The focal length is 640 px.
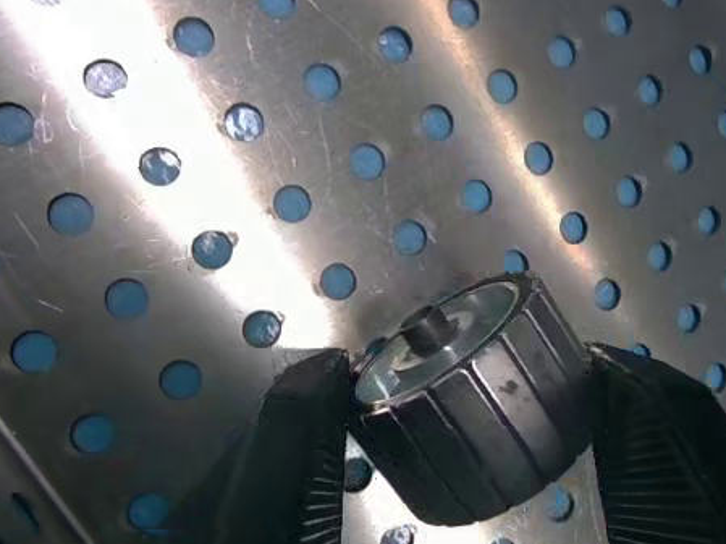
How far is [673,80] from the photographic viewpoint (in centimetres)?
15.4

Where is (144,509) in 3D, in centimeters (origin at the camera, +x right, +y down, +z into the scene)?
(-4.1, 4.5, 12.1)

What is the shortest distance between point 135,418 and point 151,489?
1.4cm

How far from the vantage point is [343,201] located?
5.18 inches

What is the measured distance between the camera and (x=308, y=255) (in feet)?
0.424

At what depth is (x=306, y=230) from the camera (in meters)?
0.129

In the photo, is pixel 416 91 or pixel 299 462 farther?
pixel 416 91

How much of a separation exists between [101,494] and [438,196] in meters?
0.089

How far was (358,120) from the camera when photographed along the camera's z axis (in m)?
0.133

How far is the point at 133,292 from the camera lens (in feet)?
0.396

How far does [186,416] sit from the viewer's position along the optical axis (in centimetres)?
12.3

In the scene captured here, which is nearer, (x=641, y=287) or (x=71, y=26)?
(x=71, y=26)

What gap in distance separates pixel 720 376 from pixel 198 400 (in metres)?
0.128

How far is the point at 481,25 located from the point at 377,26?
0.079ft

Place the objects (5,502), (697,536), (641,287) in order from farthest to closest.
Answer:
1. (641,287)
2. (5,502)
3. (697,536)

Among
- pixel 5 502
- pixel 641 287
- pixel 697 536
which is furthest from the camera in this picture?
pixel 641 287

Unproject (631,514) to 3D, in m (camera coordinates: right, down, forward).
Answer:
(0.034, 0.031, 0.079)

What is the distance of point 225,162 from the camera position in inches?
4.93

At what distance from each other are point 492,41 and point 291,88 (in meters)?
0.046

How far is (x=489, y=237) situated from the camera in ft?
0.462

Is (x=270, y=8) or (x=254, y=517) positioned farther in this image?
(x=270, y=8)

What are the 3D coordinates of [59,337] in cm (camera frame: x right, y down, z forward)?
(-5.5, 1.2, 11.7)

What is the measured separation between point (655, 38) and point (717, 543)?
5.12 inches
